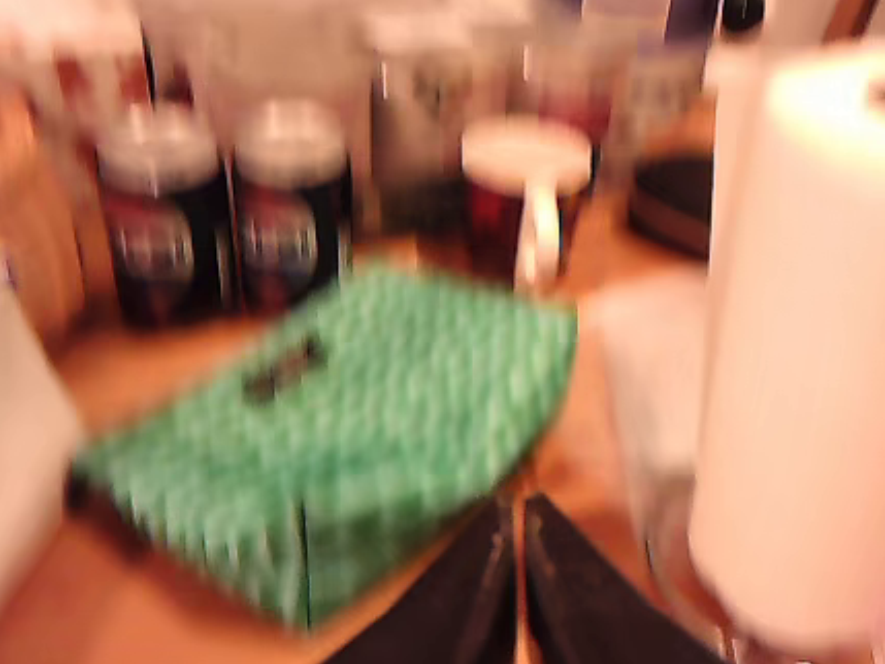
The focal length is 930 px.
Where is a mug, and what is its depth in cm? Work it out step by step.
Location: (525, 163)
Endpoints: (467, 203), (582, 203)
Size in pixels = 582 − 467 = 115 px
True size ≈ 7.1 cm
Depth = focal length × true size ÷ size in pixels = 930 × 7.1 ÷ 115 = 57.4 cm
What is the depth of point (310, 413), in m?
0.45
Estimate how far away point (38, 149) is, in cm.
46.3
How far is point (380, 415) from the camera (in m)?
0.45
